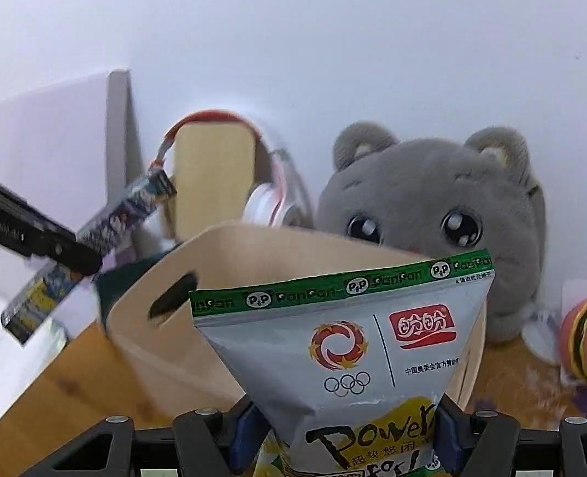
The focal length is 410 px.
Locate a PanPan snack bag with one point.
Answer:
(351, 355)

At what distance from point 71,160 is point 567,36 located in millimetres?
734

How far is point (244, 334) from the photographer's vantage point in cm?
11.1

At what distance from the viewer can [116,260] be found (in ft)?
2.135

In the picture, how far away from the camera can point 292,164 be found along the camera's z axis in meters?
0.537

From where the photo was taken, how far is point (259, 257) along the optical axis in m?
0.461

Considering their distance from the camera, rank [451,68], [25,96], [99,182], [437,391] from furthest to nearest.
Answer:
[25,96] → [99,182] → [451,68] → [437,391]

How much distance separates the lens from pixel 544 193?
1.314 ft

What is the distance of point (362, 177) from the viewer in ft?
1.447

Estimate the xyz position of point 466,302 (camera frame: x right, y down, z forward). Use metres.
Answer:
(0.050, 0.018, 0.111)

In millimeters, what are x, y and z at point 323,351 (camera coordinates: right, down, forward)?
(8, 31, 108)

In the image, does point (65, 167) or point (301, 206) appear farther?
point (65, 167)

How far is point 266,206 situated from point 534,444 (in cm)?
44.6

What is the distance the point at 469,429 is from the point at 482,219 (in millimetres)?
346

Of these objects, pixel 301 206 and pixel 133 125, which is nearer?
pixel 301 206

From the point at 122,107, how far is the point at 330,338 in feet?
2.023

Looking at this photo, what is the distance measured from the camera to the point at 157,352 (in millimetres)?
389

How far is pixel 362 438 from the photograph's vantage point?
106mm
